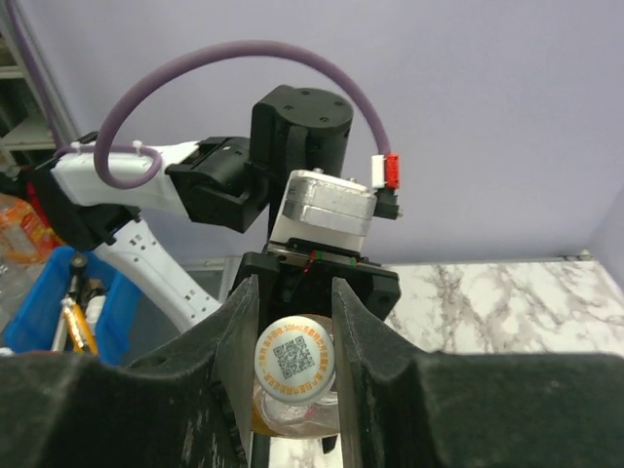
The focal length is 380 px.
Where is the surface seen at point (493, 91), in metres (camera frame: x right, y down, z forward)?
(0.297, -0.242, 0.629)

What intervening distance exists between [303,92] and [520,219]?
0.705 m

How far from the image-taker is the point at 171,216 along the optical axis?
79.8 centimetres

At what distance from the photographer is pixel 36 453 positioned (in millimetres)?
33

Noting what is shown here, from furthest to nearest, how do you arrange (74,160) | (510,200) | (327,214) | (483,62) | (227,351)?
1. (510,200)
2. (483,62)
3. (74,160)
4. (327,214)
5. (227,351)

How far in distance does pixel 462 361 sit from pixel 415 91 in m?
0.660

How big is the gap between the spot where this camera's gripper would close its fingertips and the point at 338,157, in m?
0.149

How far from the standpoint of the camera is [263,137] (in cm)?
28.0

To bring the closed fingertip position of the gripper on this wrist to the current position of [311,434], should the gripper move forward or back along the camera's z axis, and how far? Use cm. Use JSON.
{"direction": "forward", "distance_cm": 2.5}

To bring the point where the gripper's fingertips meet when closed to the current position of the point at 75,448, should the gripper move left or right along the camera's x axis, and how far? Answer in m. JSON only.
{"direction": "left", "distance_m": 0.018}

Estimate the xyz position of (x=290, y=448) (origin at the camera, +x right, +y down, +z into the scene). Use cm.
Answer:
(-3.8, 32.0, 57.3)

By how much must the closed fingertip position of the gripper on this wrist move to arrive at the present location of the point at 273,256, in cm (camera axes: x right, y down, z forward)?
(-1.9, -0.7, 8.4)

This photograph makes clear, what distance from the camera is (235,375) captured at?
0.089 metres

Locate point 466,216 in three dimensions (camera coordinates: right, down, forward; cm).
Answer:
(32.1, -4.2, 80.7)

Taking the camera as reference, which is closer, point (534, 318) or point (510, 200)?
point (534, 318)

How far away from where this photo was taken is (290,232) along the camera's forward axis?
0.242 metres

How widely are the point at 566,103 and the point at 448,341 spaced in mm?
464

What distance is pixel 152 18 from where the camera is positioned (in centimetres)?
54.6

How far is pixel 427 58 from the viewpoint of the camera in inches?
23.29

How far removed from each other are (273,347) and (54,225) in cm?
45.3

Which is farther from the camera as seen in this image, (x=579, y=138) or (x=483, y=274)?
(x=483, y=274)

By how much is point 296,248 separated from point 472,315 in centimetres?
60.9

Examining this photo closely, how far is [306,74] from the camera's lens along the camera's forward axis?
0.604m

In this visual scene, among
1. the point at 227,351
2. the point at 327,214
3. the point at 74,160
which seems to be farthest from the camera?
the point at 74,160

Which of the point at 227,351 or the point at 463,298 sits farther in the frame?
the point at 463,298

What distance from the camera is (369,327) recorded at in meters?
0.093

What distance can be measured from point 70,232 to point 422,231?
25.44 inches
